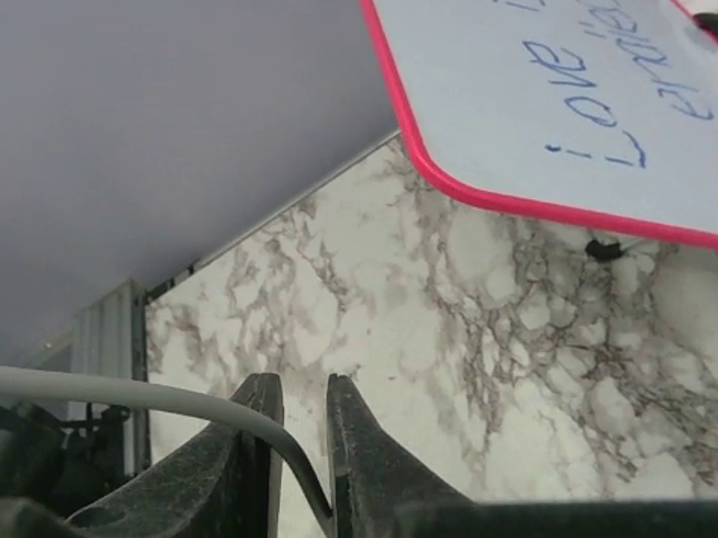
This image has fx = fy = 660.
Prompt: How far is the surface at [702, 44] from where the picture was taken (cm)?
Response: The surface at [702, 44] sits about 50.4 centimetres away.

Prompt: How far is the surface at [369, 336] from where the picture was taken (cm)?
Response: The surface at [369, 336] sits about 54.8 centimetres away.

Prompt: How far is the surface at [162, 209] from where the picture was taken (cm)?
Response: The surface at [162, 209] sits about 74.4 centimetres away.

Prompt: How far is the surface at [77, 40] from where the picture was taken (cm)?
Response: The surface at [77, 40] sits about 61.0 centimetres away.

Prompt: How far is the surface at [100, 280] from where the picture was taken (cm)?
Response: The surface at [100, 280] sits about 78.4 centimetres away.

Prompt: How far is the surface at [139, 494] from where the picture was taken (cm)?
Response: The surface at [139, 494] sits about 7.7 centimetres away.

